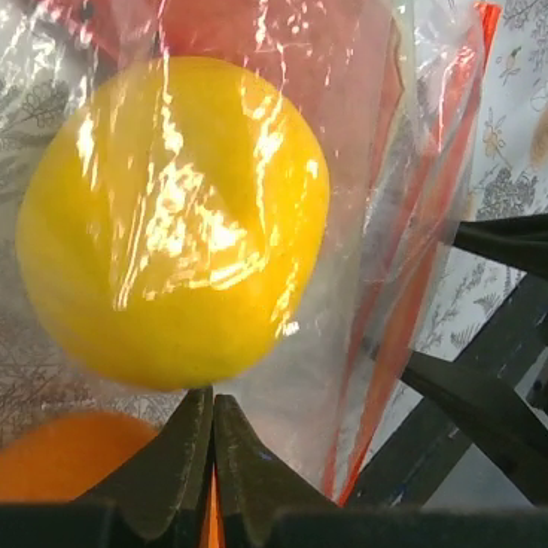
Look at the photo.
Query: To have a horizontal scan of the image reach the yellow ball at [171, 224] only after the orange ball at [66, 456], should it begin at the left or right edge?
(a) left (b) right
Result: a
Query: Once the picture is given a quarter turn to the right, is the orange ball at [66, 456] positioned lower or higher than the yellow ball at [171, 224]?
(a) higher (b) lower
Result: a
